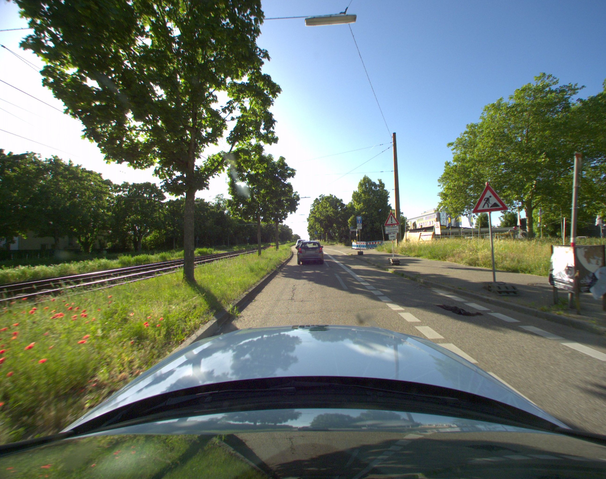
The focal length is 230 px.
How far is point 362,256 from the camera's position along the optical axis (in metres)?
18.9

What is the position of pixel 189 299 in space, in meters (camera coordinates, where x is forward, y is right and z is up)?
(5.18, -2.68, -1.39)

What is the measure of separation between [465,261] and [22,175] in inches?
1862

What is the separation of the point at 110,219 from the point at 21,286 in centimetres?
2653

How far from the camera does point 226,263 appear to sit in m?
11.9

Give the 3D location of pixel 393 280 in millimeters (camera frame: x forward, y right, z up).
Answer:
(8510, 3245, -1569)

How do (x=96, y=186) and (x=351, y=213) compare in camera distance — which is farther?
(x=351, y=213)

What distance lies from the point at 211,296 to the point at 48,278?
36.9ft

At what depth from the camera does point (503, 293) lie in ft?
18.5

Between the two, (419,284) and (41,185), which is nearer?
(419,284)

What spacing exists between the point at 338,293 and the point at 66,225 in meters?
36.3

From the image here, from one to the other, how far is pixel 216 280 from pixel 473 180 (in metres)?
27.6

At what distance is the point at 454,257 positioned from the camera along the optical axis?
1181 centimetres

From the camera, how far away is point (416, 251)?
16407mm

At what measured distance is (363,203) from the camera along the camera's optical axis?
142ft

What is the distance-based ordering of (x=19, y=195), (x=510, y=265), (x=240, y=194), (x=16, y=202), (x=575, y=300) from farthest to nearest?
(x=19, y=195) → (x=16, y=202) → (x=240, y=194) → (x=510, y=265) → (x=575, y=300)

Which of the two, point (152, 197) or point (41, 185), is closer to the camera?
point (41, 185)

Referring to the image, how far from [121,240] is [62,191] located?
2211 centimetres

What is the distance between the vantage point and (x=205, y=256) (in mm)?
24824

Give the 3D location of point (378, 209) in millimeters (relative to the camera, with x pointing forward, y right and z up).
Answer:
(42793, 13417, 5369)

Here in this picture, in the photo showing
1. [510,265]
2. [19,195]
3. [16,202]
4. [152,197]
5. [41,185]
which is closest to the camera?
[510,265]

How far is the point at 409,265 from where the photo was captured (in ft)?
38.5

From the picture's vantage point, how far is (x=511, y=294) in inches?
220
